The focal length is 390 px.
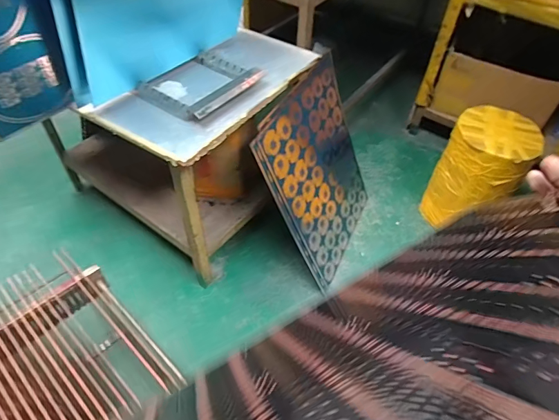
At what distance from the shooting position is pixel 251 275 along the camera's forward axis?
1.075 meters

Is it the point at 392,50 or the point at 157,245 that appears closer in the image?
the point at 157,245

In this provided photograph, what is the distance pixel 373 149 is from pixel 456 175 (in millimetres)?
419

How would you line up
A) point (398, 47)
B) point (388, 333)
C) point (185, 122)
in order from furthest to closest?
point (398, 47) → point (185, 122) → point (388, 333)

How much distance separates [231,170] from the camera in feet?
3.241

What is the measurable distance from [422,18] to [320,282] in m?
1.226

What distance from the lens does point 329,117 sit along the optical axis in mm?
1008

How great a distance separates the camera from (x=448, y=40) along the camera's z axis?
3.870 feet

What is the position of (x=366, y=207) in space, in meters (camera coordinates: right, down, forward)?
(0.278, -0.006, 1.240)

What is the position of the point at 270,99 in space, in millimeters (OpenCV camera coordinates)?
(-18, -224, 796)

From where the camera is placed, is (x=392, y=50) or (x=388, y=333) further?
(x=392, y=50)

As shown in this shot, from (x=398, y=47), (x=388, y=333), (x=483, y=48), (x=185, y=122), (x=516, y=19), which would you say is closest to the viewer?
(x=388, y=333)

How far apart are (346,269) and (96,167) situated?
74.3cm

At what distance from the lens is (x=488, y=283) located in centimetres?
22.1

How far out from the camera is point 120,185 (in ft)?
3.607

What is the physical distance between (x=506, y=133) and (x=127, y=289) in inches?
42.37

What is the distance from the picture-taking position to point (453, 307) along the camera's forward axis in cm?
21.7

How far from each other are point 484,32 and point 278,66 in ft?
2.602

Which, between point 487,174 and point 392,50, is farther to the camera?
point 392,50

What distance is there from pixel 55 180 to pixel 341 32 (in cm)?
123.9

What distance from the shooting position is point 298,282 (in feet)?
3.453

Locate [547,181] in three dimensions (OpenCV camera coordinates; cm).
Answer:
(23.6, -2.5, 33.5)

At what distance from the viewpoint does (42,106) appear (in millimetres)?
684
